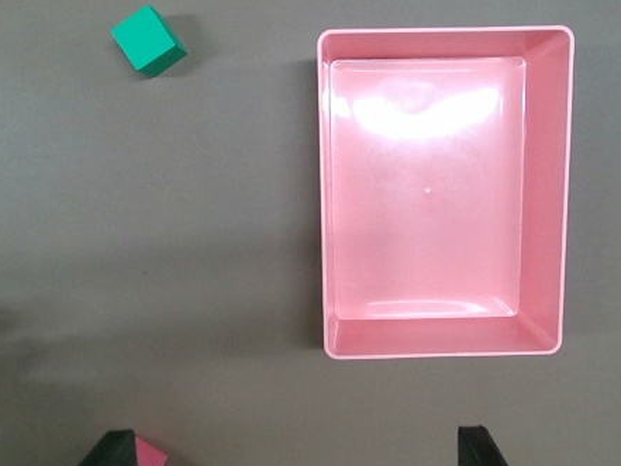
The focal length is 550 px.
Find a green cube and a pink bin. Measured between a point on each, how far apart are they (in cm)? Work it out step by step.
Green cube: at (144, 37), depth: about 55.4 cm
Pink bin: at (445, 121), depth: about 61.4 cm
Offset across the image: about 32.8 cm
Depth offset = 61.4 - 55.4 = 6.0 cm
Distance = sqrt(offset across the image^2 + depth offset^2) = sqrt(32.8^2 + 6.0^2) = 33.3 cm
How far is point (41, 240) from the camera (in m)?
0.64
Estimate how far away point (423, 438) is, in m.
0.68
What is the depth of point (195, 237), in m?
0.64
